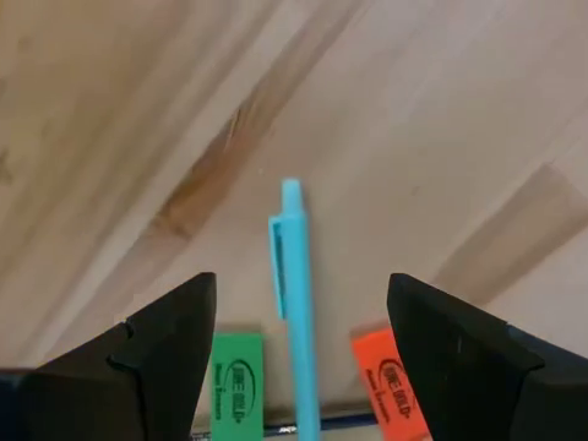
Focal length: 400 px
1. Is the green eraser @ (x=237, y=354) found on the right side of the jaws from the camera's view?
no
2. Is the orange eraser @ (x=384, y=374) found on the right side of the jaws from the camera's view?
yes
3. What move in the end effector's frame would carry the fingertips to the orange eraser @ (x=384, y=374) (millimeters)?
35 millimeters right / 57 millimeters down / 34 millimeters forward
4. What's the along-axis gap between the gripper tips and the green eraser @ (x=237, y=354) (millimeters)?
about 34 millimeters
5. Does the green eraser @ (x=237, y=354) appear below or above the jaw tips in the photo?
below
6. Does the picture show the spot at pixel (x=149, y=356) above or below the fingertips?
below
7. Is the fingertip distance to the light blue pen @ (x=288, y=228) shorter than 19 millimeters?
no
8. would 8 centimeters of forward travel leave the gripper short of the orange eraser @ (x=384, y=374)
no
